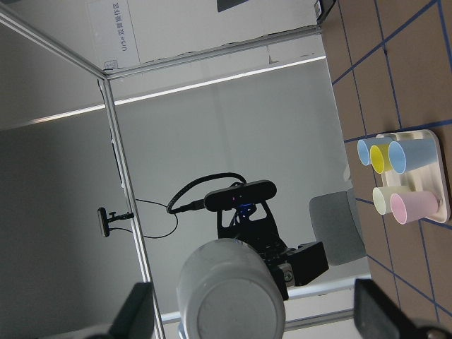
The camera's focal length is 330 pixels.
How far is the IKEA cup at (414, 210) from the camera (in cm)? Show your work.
Physical size ≈ 6.6 cm
Opposite edges: (412, 192), (416, 220)
Apparent size = √((416 - 412)² + (220 - 192)²) = 28 px
Distance from the camera = focal length · physical size / apparent size = 330 · 6.6 / 28 = 77.8 cm
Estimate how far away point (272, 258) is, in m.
0.30
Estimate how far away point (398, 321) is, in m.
0.11
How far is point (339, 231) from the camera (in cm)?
197.7
